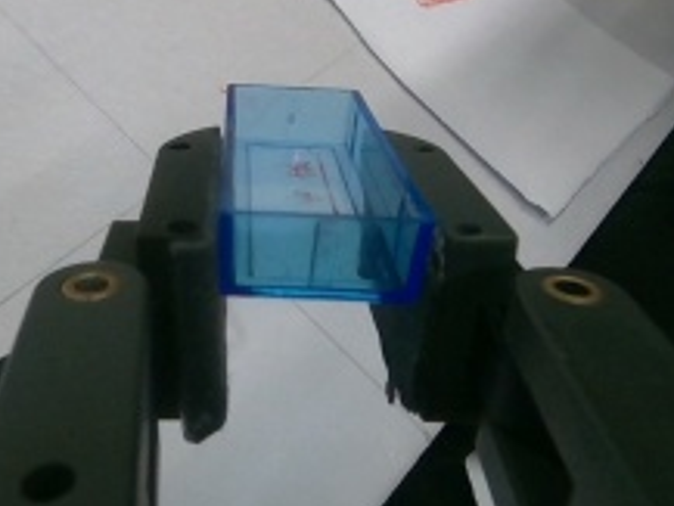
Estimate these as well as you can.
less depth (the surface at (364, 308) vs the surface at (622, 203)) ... The surface at (364, 308).
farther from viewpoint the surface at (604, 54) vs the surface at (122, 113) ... The surface at (604, 54).
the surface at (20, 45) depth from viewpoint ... 20 centimeters.
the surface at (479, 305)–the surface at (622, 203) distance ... 20 centimeters.
